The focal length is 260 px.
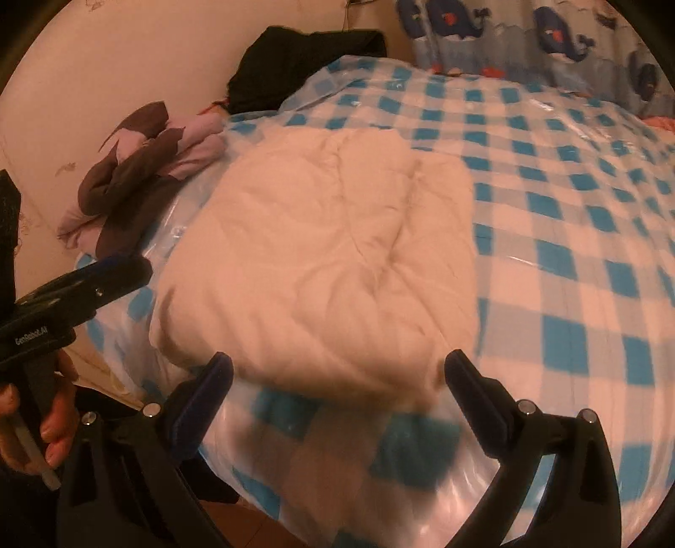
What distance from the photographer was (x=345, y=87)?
1.895 feet

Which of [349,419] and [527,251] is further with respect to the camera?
[527,251]

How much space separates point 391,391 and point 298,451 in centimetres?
11.0

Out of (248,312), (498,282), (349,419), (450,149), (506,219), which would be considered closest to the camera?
(248,312)

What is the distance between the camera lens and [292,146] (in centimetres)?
24.1

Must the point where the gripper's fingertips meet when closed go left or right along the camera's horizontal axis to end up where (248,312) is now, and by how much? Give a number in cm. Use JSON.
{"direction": "left", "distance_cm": 5.2}

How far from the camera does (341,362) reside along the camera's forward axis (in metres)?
0.121

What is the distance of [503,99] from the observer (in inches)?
17.38

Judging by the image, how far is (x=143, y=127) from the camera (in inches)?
13.03

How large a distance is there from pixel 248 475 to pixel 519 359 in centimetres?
24.9

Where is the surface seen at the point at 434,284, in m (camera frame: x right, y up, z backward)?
(0.061, 0.000, -0.164)

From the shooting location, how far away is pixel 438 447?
0.153 m

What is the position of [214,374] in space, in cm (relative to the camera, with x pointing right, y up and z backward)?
(-5.5, -3.9, -9.9)

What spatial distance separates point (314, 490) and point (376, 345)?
139 millimetres

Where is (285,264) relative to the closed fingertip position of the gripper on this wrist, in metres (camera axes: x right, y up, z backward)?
(-0.037, 0.049, -0.038)

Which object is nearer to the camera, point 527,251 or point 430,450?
point 430,450

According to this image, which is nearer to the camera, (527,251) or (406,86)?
(527,251)

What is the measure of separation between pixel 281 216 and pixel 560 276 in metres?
0.283

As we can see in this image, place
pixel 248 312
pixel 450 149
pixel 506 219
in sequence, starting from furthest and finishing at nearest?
pixel 450 149
pixel 506 219
pixel 248 312

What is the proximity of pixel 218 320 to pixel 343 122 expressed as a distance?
0.556 m

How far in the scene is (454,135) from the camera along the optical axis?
450 mm

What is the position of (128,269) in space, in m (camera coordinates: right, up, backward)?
(-0.123, 0.009, -0.115)

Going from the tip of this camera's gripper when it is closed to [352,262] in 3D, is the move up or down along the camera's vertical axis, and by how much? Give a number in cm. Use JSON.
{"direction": "up", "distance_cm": 4.9}

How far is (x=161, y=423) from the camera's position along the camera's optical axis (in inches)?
2.53

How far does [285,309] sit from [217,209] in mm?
133

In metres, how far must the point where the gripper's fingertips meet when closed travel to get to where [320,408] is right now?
0.091

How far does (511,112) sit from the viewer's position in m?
0.428
